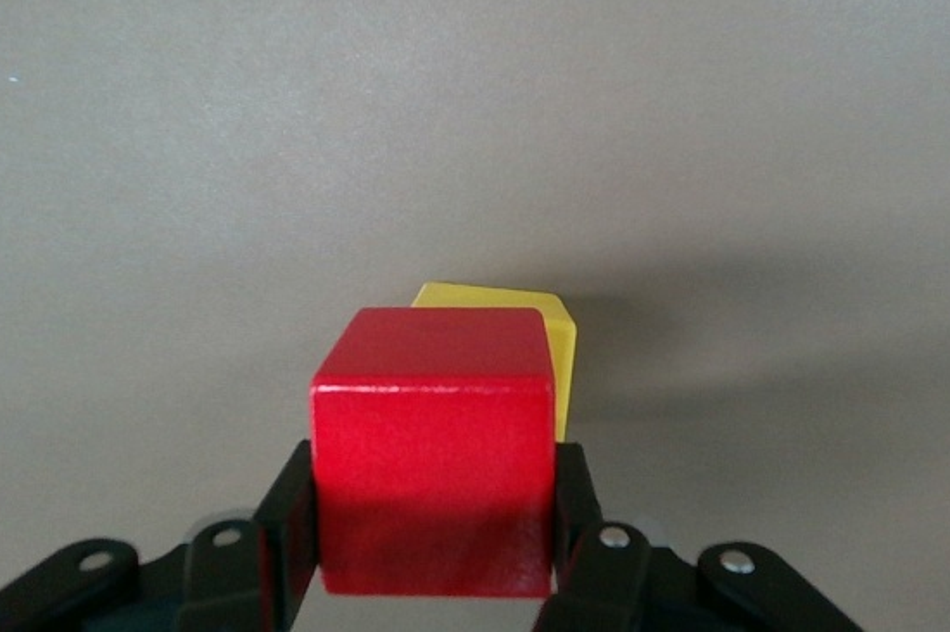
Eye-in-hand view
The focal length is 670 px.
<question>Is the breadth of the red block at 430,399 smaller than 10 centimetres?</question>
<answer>yep</answer>
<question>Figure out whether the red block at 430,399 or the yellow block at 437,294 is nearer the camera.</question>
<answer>the red block</answer>
